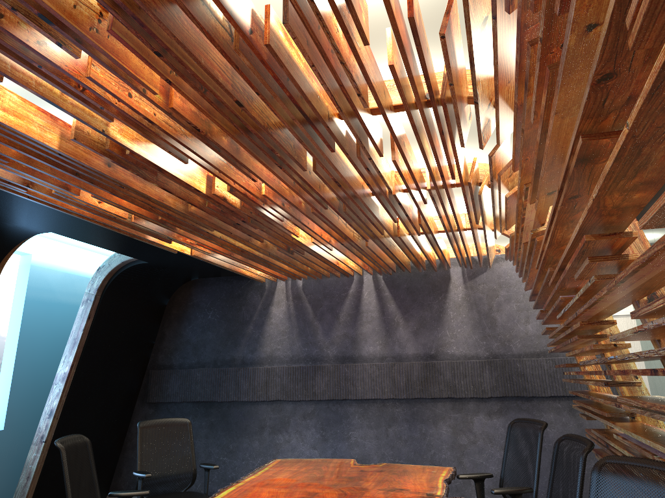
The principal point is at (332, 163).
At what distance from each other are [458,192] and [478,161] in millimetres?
1044

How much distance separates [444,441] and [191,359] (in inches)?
149

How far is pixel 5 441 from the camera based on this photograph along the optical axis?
7.17 meters

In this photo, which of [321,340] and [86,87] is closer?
[86,87]

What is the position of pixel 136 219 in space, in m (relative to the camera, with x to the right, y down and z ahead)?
(-1.76, 0.50, 5.13)

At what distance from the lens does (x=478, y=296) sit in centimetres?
764

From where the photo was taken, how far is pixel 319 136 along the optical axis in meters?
3.38

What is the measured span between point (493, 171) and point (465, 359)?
14.3 ft

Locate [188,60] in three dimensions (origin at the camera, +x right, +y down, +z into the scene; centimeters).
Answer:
(-66, -47, 261)

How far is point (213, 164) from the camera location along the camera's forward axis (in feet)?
12.5

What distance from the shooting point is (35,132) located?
3323mm

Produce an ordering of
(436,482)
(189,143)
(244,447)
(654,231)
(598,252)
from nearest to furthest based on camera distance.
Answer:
1. (598,252)
2. (189,143)
3. (436,482)
4. (654,231)
5. (244,447)

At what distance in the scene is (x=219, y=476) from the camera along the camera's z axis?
7.77 metres

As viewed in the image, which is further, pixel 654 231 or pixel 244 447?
pixel 244 447

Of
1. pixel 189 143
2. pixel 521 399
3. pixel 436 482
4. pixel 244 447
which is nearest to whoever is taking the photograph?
pixel 189 143

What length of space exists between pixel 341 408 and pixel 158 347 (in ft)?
9.84

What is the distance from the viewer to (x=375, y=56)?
3781mm

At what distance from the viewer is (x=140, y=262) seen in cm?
746

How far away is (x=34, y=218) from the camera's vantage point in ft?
17.6

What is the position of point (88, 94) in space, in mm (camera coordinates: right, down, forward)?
(-1225, -346, 2861)

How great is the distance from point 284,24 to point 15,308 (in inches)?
286

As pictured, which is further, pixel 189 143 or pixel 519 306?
pixel 519 306

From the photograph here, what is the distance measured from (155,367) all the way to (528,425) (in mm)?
5970
